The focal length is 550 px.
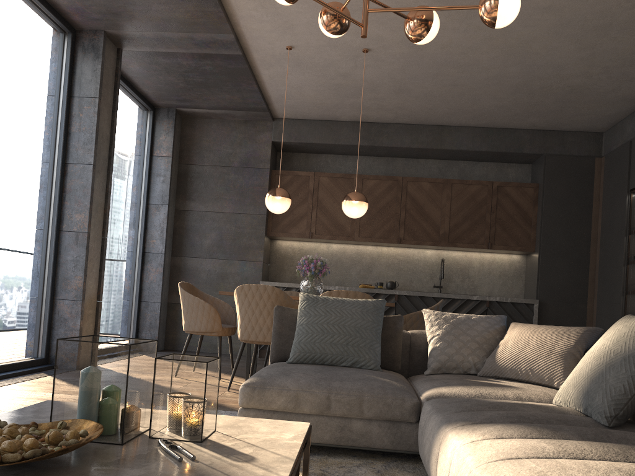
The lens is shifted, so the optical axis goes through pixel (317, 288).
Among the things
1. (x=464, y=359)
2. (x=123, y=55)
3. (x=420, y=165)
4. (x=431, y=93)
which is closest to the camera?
(x=464, y=359)

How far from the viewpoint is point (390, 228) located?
22.9ft

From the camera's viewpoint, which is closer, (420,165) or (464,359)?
(464,359)

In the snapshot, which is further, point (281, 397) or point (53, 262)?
point (53, 262)

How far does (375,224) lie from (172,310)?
282cm

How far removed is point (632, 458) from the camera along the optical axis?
1410 mm

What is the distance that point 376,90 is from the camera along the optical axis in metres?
5.90

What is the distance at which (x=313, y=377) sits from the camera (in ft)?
8.61

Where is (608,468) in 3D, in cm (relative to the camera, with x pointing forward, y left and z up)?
(127, -67, -42)

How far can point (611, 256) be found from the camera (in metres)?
6.24

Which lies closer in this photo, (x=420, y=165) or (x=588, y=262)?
(x=588, y=262)

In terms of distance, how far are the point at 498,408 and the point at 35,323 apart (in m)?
3.99

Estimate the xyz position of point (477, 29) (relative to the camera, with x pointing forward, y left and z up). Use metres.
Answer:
(4.49, -1.31, 2.12)

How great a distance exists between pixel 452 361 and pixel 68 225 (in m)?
3.56

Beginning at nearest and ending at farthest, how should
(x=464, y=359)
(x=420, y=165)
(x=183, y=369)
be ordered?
(x=183, y=369)
(x=464, y=359)
(x=420, y=165)

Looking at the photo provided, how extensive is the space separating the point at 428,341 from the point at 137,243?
177 inches

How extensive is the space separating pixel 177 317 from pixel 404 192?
3.31 meters

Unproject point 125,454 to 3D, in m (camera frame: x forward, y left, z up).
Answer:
(1.33, 0.47, -0.41)

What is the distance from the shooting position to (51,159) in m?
4.70

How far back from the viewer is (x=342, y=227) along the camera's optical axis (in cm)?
703

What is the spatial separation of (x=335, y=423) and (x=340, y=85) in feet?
14.2

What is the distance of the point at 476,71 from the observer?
5267mm

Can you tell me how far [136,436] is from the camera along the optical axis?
1500 millimetres
